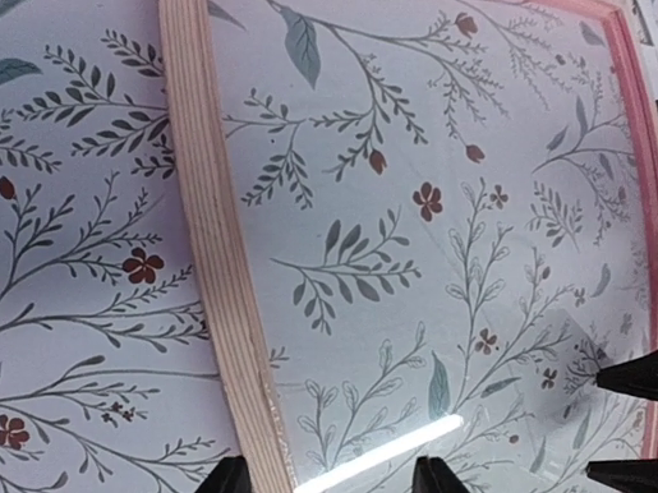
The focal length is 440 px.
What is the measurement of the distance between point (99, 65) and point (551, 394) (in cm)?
29.2

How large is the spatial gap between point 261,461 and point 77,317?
8.9 centimetres

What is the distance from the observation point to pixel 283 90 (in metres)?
0.17

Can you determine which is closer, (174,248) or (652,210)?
(174,248)

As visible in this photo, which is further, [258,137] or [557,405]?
[557,405]

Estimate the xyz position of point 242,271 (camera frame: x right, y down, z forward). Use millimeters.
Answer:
(-31, 9, 154)

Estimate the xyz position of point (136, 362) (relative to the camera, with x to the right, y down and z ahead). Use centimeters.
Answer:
(-7.4, 4.4, 15.2)

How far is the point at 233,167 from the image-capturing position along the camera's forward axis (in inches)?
6.54

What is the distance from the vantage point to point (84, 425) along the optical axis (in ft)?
0.47

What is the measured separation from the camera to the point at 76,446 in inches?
5.56

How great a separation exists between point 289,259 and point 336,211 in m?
0.03

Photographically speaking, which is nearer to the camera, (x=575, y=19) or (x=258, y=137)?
(x=258, y=137)

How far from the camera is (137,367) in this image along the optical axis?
15.2 cm

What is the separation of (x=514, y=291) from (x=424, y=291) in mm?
59

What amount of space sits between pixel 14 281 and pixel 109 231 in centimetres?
4.3

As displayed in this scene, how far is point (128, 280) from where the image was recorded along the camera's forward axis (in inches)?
5.97

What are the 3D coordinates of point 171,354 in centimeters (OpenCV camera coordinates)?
(-6.1, 4.1, 15.7)

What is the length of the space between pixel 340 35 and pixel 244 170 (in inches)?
3.08

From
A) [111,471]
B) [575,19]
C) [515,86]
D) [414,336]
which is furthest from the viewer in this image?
[575,19]

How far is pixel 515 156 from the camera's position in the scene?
0.720ft

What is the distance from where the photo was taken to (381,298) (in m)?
0.19

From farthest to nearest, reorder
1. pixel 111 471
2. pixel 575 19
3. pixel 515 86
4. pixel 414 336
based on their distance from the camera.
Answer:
pixel 575 19, pixel 515 86, pixel 414 336, pixel 111 471

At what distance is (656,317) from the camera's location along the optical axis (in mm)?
274
